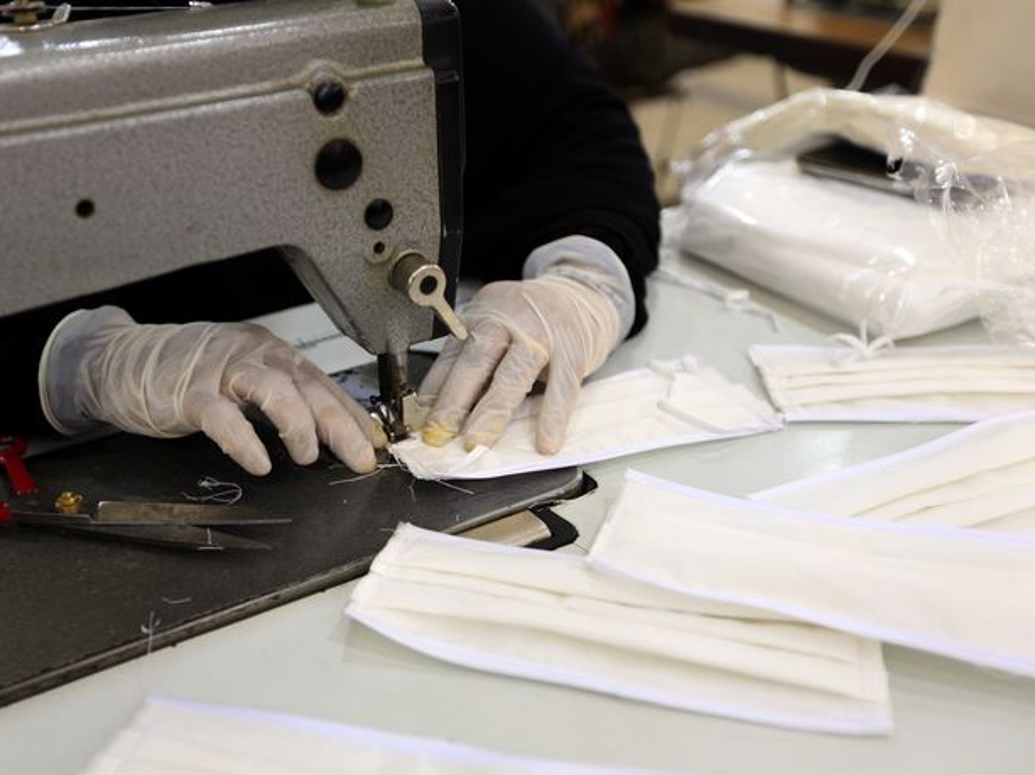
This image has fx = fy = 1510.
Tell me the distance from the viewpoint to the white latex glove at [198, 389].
62.8 centimetres
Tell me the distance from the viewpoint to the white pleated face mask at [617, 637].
52.6 centimetres
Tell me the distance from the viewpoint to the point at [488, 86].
87.3 centimetres
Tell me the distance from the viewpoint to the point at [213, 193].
55.6 centimetres
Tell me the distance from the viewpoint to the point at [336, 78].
56.4 centimetres
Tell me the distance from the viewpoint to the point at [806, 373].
69.7 centimetres
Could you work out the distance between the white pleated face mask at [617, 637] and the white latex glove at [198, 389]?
21.0 centimetres
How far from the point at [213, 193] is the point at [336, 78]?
6.4 centimetres
